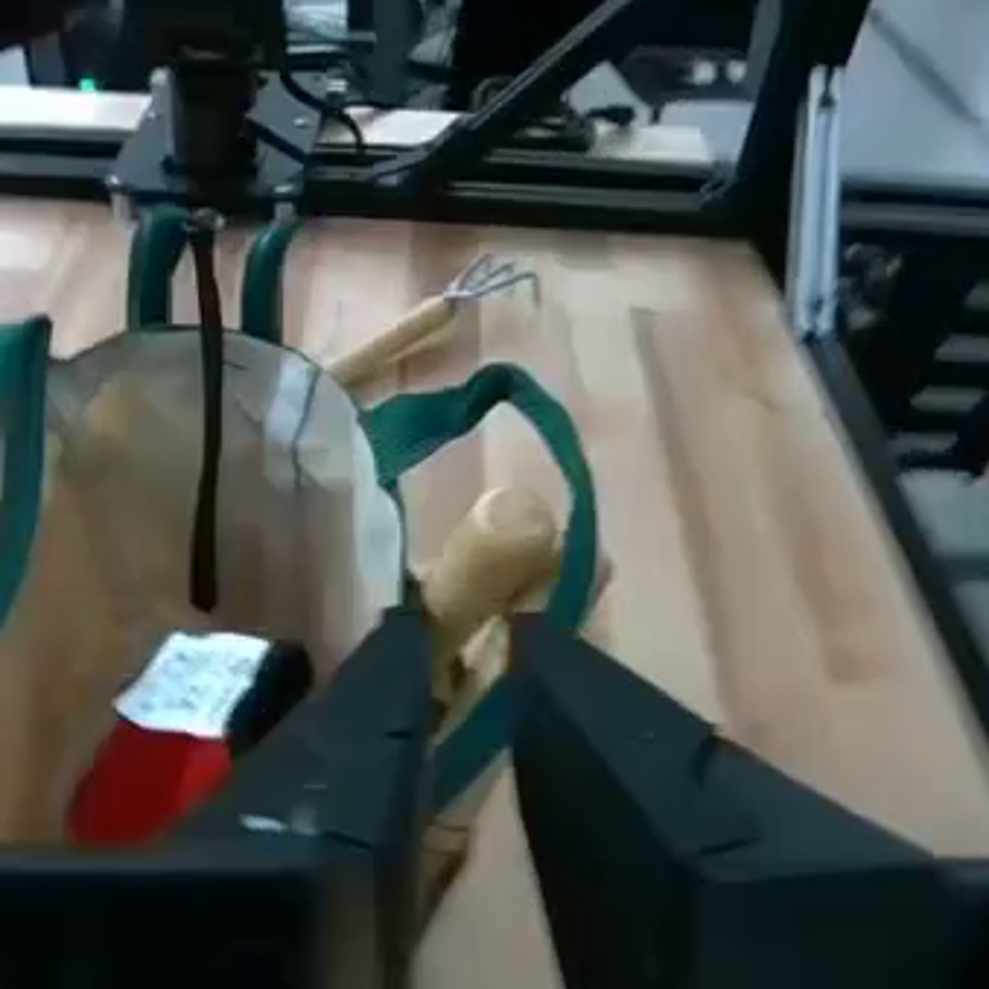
### If the goal is to move the gripper away from the red fabric at (156, 774), is the correct sideways direction left or right?
right

### In this image, should the gripper shift left or right to narrow the gap between itself and the white label?
left

### Does a 6 cm forward stroke of the gripper carry the fingertips past the white label? Reply YES or NO.
NO

